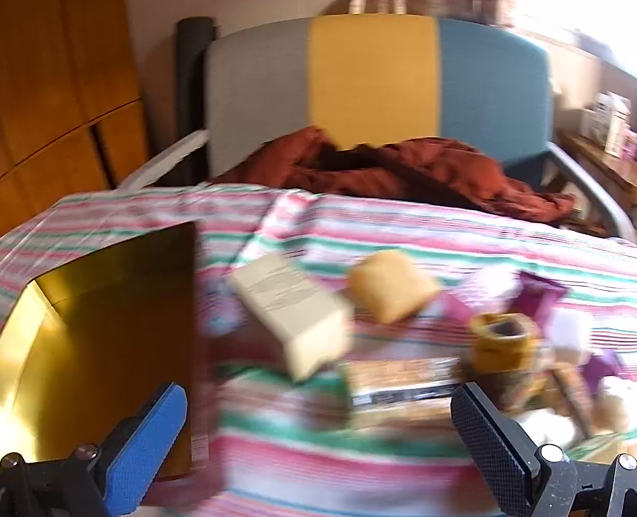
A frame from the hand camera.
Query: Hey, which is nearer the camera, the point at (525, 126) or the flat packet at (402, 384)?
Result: The flat packet at (402, 384).
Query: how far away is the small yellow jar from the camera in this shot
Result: Roughly 18.5 centimeters.
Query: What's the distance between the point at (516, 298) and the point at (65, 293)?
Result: Roughly 51.0 centimeters.
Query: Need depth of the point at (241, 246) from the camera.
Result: Roughly 37.8 centimeters.
